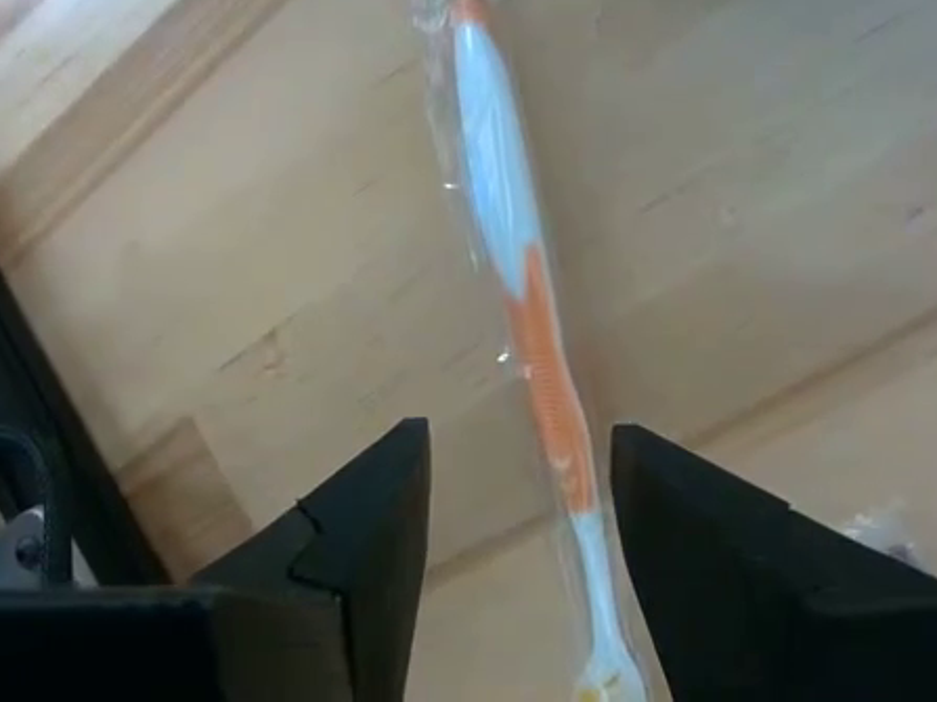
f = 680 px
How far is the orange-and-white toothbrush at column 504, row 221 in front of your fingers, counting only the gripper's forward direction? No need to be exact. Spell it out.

Fifty-six millimetres.

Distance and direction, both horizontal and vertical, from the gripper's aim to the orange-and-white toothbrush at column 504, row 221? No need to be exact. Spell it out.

Zero millimetres left, twenty-six millimetres up.

